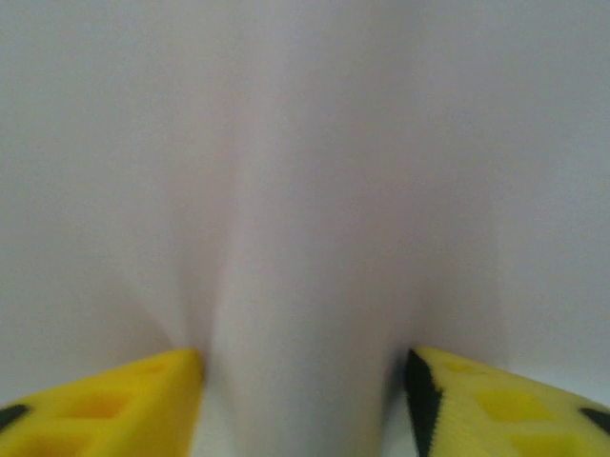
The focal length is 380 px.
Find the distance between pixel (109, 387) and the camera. 73 millimetres
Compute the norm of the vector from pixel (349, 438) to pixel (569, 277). 68 millimetres
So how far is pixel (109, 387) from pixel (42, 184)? 52 millimetres
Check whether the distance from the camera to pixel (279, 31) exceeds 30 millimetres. Yep
